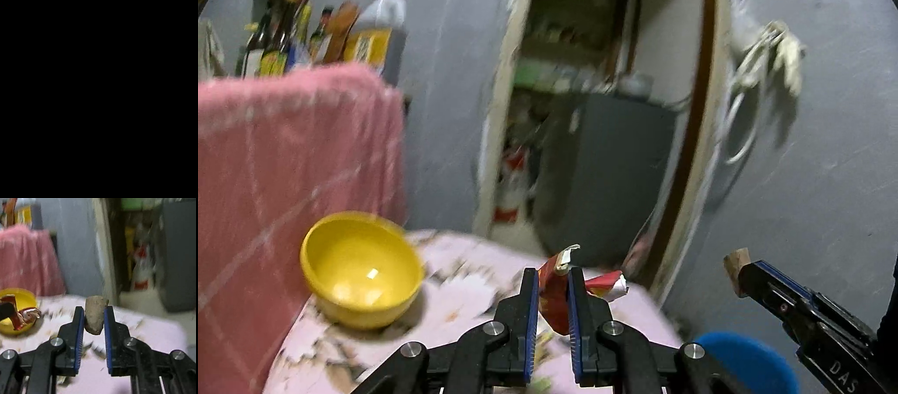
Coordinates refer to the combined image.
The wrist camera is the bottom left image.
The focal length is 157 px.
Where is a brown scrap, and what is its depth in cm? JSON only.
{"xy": [95, 316], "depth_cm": 11.9}
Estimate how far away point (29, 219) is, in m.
0.609
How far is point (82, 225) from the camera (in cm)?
71.8
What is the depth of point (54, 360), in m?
0.067
